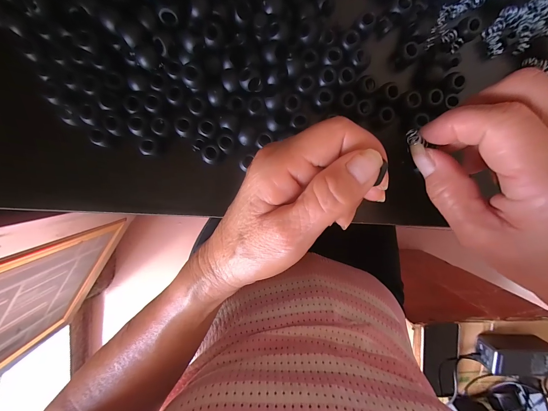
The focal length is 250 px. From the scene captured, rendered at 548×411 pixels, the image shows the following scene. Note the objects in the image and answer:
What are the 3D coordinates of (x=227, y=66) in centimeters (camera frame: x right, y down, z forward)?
(-3.2, -9.6, 17.6)

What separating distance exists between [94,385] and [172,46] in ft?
0.84

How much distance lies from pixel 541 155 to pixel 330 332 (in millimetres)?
212

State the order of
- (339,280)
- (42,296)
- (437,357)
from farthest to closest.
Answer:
(42,296), (437,357), (339,280)

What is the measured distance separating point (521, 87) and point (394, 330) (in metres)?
0.27

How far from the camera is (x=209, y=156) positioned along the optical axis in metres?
0.18

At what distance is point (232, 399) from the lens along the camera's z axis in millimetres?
182

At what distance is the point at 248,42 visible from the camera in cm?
17.3

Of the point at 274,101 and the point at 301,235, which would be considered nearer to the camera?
the point at 301,235

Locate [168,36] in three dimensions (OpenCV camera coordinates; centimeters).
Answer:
(-6.9, -11.0, 16.6)

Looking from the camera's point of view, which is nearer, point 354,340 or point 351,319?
point 354,340

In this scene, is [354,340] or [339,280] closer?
[354,340]

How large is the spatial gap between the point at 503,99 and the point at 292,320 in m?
0.24

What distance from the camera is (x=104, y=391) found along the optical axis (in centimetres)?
19.5

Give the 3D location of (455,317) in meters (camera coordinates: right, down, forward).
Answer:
(0.352, 0.218, 0.493)

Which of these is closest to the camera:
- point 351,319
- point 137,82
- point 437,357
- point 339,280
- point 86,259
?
point 137,82

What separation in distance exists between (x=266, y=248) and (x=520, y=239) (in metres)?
0.12

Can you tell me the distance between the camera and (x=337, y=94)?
18.1cm

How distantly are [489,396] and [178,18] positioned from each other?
811 mm

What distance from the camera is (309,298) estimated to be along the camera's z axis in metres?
0.27

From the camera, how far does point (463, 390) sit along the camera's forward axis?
521mm

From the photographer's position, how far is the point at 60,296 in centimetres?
70.8

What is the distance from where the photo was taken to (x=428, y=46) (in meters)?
0.19
